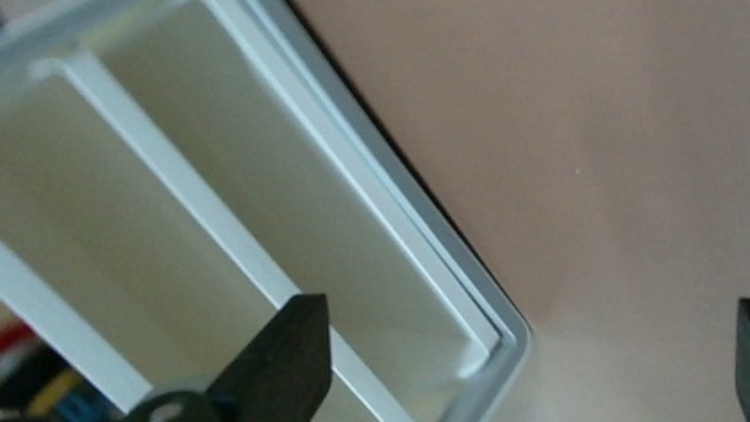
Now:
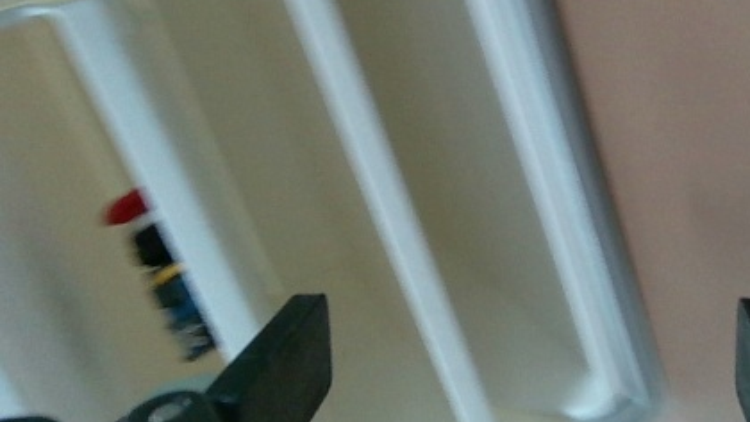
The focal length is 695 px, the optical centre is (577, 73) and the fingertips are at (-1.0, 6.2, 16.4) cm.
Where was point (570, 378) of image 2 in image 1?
[452, 352]
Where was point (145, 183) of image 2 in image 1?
[12, 309]
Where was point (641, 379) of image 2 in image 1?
[503, 323]
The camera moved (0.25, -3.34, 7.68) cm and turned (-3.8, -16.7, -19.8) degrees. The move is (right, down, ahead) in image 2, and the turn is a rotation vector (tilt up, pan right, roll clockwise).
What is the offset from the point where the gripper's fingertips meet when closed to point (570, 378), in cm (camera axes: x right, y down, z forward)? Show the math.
Match in image 1: (452, 352)
Lens distortion: small
Without the rotation = (452, 352) rotated by (3.8, 16.7, 19.8) degrees = (578, 272)
Shift in y = 272 - 378 = -106 px
Pixels from centre = 272 - 73 = 199 px
Depth = (focal length · move down - pixels from centre · move ahead) / shift = (695 · (-3.34) - 199 · 7.68) / (-106) = (-2321.3 - 1528.32) / (-106) = -3849.62 / (-106) = 36.3 cm
Right of the camera = (x - centre x) · depth / focal length = (570 - 577) · 36.3 / 695 = -0.4 cm
Down from the camera = (y - centre y) · depth / focal length = (378 - 73) · 36.3 / 695 = 15.9 cm
Offset = (right, down, depth) - fingertips = (-0.4, 15.9, 36.3) - (-1.0, 6.2, 16.4) = (0.6, 9.7, 19.9) cm
Would the fingertips close on that exact spot? no
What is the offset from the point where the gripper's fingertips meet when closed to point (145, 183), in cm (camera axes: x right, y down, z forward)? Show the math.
Match in image 1: (12, 309)
Lens distortion: small
Without the rotation = (12, 309) rotated by (3.8, 16.7, 19.8) degrees = (263, 88)
Shift in x = 263 - 145 = 118 px
Pixels from centre = 263 - 577 = -314 px
Depth = (focal length · move right - pixels from centre · move ahead) / shift = (695 · 0.25 - (-314) · 7.68) / 118 = (173.75 - (-2411.52)) / 118 = 2585.27 / 118 = 21.9 cm
Right of the camera ≈ -13.8 cm
Down from the camera ≈ 3.5 cm
Offset = (right, down, depth) - fingertips = (-13.8, 3.5, 21.9) - (-1.0, 6.2, 16.4) = (-12.8, -2.7, 5.5) cm
Would the fingertips close on that exact spot? no
